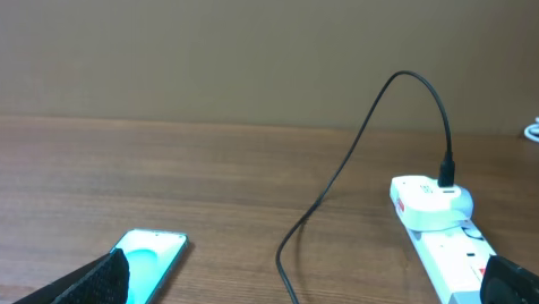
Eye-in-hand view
Lateral offset, tool tip to the phone?
Just about 149 millimeters left.
Along the gripper's pointing direction, how far is the fingertip plane from the phone?
207 millimeters.
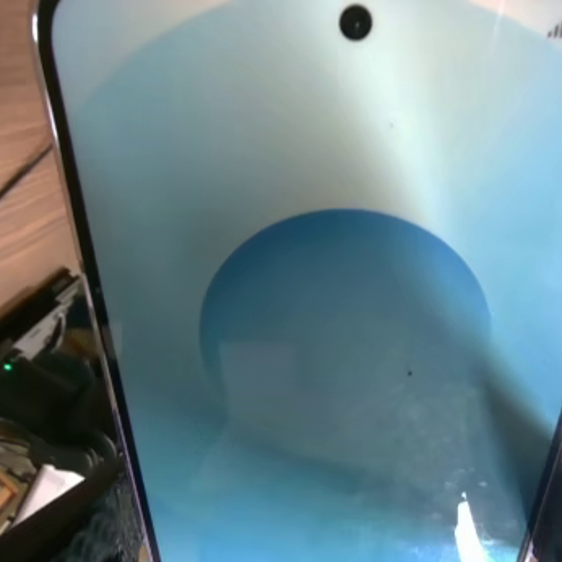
Lateral offset, tool tip to the phone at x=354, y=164?
Just about 3 millimeters right.
